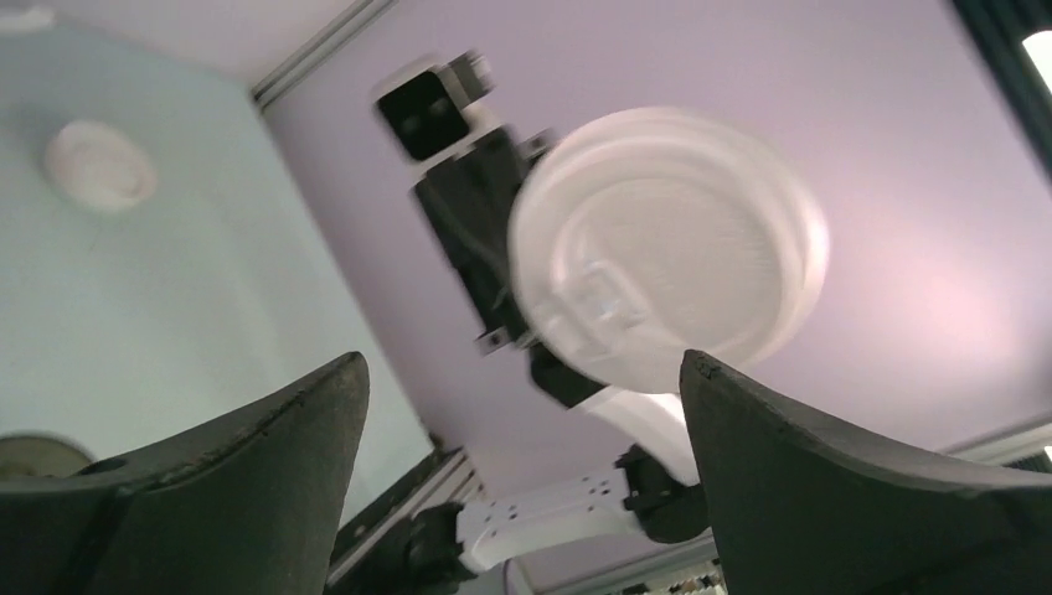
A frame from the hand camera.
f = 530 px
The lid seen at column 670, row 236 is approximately 83 millimeters in width.
